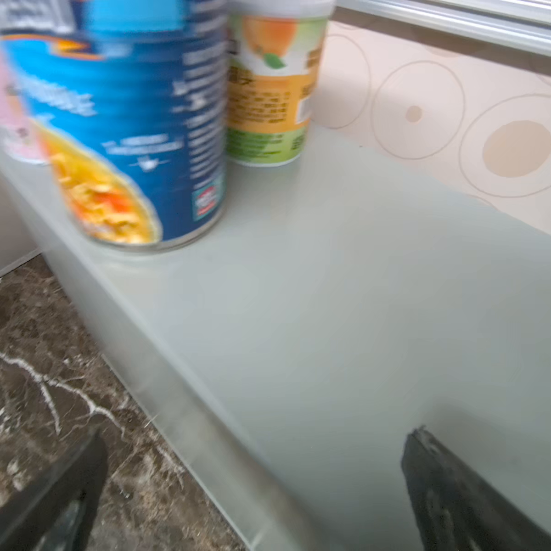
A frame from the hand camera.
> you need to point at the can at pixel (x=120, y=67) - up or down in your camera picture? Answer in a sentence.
In the camera picture, the vertical way to aim at the can at pixel (x=120, y=67) is up.
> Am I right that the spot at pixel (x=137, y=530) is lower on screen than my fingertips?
Yes.
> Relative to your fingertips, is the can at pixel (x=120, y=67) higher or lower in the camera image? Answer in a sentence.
The can at pixel (x=120, y=67) is higher in the camera image.
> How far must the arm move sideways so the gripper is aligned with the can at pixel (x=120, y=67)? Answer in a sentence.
The side-to-side move that centers the gripper on the can at pixel (x=120, y=67) is 41 mm to the left.
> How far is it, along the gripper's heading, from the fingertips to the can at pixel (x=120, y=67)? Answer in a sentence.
Along the tool axis, the can at pixel (x=120, y=67) sits beyond the tool tip by 52 mm.
